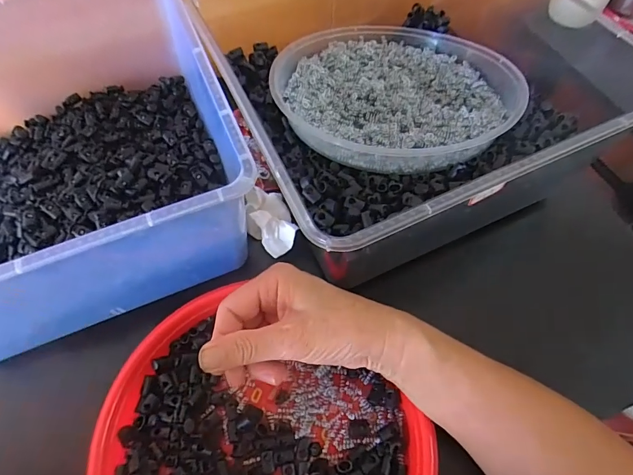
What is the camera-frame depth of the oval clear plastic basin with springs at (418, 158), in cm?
38.5
